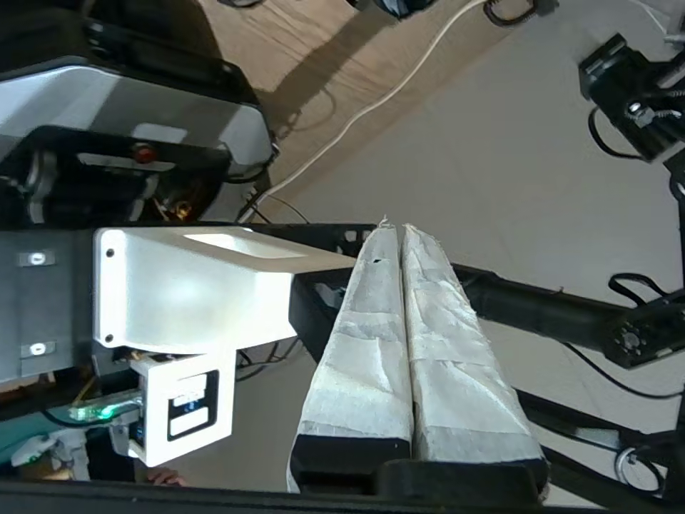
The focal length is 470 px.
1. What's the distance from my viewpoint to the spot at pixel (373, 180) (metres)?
About 1.349 metres.
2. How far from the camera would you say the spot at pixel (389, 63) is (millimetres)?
It's 1110 millimetres away.
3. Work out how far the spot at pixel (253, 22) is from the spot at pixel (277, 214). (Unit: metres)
Just about 0.744 metres.
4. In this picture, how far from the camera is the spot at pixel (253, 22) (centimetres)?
Approximately 82.8 centimetres.
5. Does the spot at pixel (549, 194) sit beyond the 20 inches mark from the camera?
Yep
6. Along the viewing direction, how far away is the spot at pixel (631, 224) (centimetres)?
It's 111.0 centimetres away.
